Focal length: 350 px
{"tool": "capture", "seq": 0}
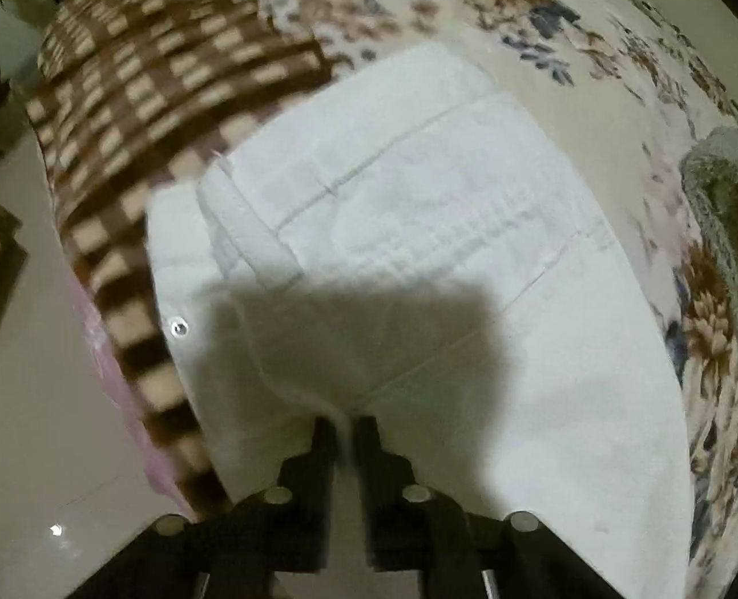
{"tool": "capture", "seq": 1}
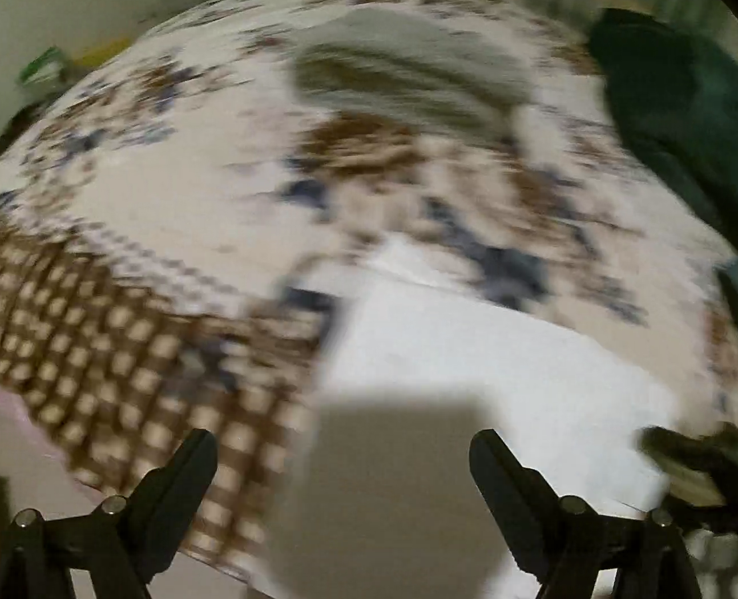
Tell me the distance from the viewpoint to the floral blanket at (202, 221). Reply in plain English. The camera is 304 millimetres from the floral blanket at (202, 221).
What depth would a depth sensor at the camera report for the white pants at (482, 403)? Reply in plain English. About 243 millimetres from the camera.
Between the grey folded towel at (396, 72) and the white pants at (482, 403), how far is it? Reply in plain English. I'd say 360 millimetres.
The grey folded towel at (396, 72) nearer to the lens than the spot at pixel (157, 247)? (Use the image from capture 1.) No.
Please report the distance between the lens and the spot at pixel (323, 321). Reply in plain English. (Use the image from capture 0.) I'd say 129 millimetres.
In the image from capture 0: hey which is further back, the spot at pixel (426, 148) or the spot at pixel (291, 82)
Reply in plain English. the spot at pixel (291, 82)
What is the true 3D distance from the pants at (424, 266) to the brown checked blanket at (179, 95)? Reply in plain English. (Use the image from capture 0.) About 161 millimetres apart.
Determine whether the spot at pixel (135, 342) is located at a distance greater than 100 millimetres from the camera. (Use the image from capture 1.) Yes.
